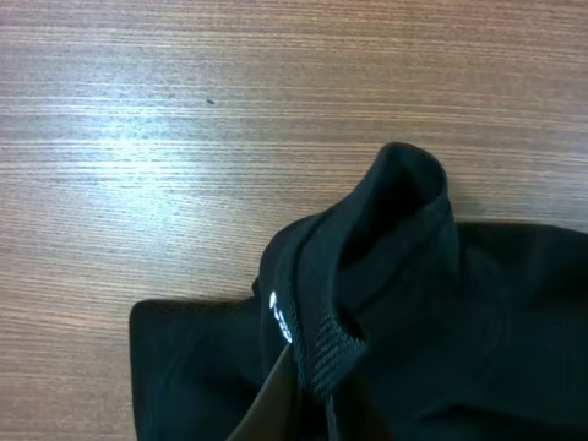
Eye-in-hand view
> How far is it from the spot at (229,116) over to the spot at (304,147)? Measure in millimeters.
about 51 mm
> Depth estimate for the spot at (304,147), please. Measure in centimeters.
about 25.3 cm
